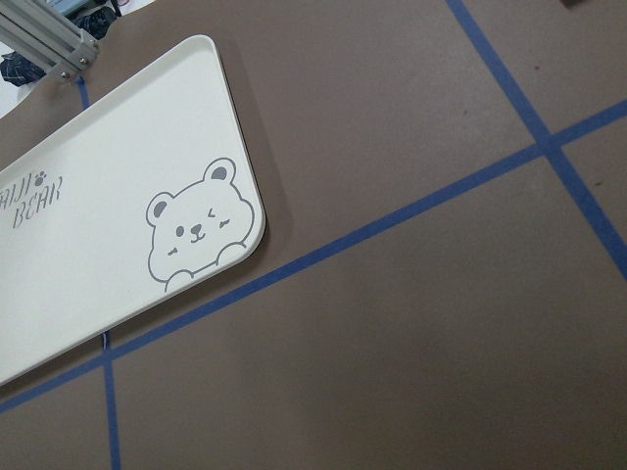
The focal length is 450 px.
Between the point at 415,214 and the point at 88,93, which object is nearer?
the point at 415,214

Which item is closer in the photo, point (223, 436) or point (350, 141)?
point (223, 436)

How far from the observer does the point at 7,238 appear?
0.525 meters

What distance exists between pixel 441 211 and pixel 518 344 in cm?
9.8

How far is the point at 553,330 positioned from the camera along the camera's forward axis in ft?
0.853

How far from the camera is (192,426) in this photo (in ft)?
1.128

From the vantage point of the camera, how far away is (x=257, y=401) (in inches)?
12.87

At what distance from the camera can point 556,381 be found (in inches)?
9.91

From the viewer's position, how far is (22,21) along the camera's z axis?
0.496 m

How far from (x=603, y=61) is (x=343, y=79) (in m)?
0.187

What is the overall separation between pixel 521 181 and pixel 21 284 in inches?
19.59

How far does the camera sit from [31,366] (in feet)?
1.385

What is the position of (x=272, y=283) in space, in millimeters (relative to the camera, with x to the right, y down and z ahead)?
(-32, 39, 351)

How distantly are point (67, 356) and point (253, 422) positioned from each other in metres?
0.215

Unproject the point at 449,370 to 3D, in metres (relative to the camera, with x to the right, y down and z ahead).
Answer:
(0.082, 0.084, 0.277)

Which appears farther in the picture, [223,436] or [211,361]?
[211,361]

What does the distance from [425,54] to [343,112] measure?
0.077 metres

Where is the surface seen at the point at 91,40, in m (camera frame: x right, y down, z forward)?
(-0.273, -0.236, 0.553)

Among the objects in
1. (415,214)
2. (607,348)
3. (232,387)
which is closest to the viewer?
(607,348)

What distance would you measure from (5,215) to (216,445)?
405 millimetres

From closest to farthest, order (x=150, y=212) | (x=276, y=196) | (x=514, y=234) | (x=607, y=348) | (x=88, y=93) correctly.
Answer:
(x=607, y=348) → (x=514, y=234) → (x=276, y=196) → (x=150, y=212) → (x=88, y=93)

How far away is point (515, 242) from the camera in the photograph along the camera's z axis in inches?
11.15

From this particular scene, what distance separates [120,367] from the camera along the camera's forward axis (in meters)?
0.392
